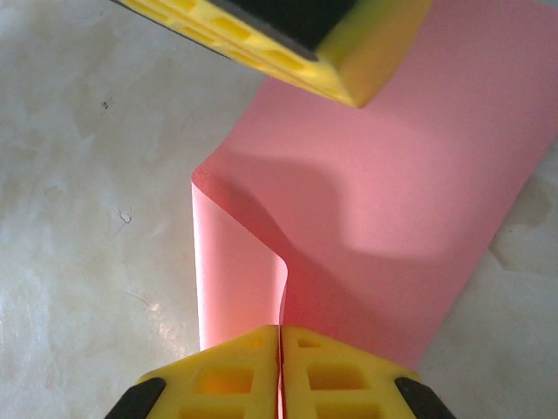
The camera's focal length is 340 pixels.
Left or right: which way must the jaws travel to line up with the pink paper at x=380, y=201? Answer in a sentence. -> In the photo, the pink paper at x=380, y=201 is found to the right of the gripper.
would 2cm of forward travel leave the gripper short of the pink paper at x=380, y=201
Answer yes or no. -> Yes
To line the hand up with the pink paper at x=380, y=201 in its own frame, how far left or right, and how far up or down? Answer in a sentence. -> It's 3.3cm to the right and 2.7cm up in the gripper's frame.
